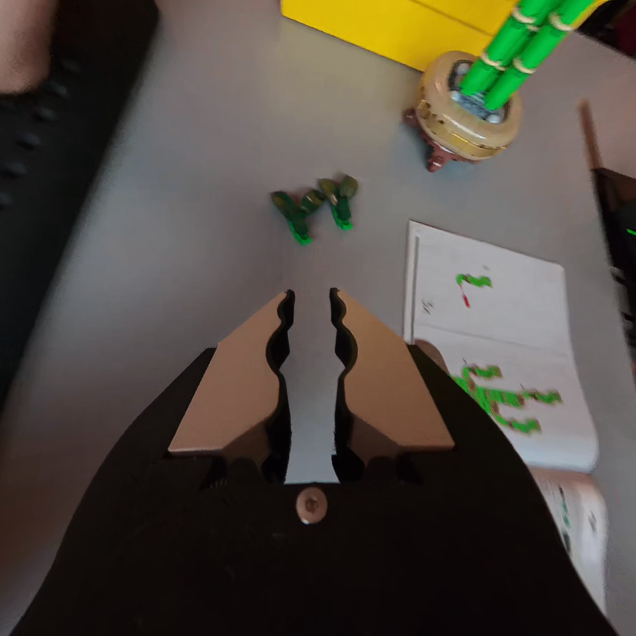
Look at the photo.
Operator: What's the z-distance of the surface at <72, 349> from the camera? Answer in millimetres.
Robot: 161 mm.
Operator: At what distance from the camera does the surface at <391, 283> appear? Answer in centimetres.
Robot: 23.0 cm.
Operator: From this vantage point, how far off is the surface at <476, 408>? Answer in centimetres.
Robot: 7.3 cm.
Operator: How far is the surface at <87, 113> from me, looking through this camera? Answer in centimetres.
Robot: 18.1 cm.
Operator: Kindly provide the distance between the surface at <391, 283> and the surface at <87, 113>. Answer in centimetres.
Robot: 24.8 cm.
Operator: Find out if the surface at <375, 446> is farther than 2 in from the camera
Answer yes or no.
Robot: Yes.
